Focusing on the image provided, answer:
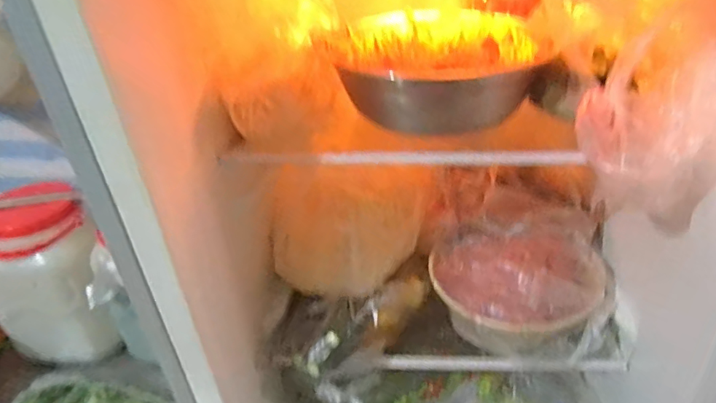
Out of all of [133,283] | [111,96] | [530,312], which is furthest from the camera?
[530,312]

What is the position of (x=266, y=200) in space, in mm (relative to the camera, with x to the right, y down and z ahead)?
(-92, -2, 522)

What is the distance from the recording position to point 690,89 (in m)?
0.335

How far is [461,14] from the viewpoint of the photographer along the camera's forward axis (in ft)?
1.735

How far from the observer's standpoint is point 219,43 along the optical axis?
1.419 feet

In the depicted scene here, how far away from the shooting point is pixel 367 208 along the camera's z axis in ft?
1.774

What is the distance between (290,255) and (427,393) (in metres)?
0.237

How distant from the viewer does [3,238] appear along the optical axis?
0.867 meters

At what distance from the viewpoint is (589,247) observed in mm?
554

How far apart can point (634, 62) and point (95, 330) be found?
97.0cm

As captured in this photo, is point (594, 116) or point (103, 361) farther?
point (103, 361)

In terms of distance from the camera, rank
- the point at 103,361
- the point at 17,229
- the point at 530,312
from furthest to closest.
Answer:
the point at 103,361 → the point at 17,229 → the point at 530,312

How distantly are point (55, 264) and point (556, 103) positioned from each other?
2.736 ft

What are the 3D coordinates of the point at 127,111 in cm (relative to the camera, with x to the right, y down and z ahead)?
(-14.5, -5.8, 33.1)

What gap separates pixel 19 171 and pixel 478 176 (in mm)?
927

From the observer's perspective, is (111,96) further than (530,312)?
No

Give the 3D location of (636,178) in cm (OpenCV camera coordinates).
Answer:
(19.1, -1.5, 31.6)

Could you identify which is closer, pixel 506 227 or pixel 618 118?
pixel 618 118

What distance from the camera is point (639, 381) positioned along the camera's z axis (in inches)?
18.99

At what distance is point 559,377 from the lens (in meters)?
0.602

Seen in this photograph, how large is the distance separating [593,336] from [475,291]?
128mm

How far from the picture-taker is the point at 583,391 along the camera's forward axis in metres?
0.590

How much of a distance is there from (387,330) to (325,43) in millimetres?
307
